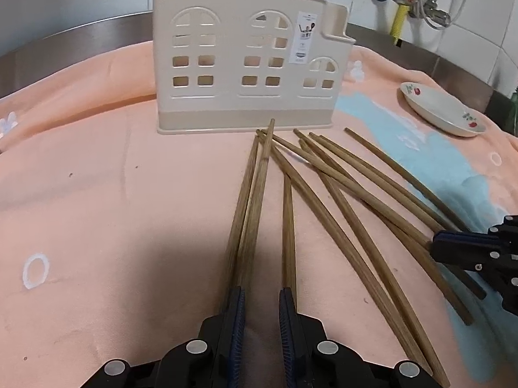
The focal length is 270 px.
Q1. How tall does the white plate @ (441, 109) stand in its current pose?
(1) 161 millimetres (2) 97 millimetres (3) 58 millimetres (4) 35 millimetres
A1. (4) 35 millimetres

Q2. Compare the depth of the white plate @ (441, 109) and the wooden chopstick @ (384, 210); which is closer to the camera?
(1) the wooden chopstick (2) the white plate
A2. (1) the wooden chopstick

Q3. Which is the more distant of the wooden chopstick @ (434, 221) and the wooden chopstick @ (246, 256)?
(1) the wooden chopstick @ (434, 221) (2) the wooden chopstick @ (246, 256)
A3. (1) the wooden chopstick @ (434, 221)

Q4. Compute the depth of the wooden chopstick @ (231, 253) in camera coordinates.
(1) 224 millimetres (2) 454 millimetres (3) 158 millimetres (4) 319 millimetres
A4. (3) 158 millimetres

